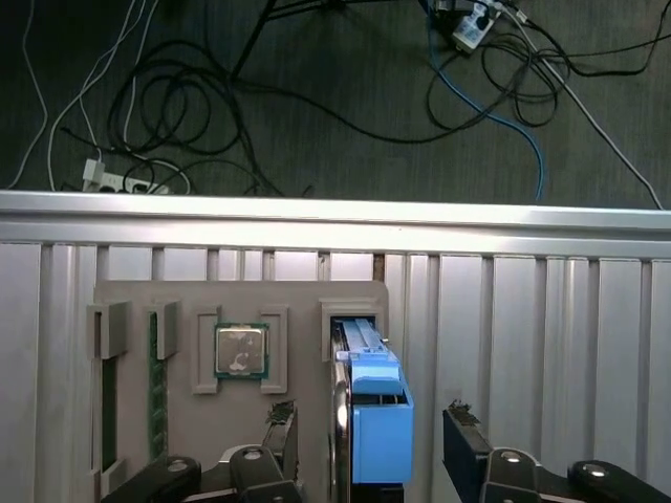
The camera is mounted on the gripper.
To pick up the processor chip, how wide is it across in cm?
approximately 3.5 centimetres
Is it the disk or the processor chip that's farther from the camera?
the processor chip
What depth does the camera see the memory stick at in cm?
approximately 26.7 centimetres
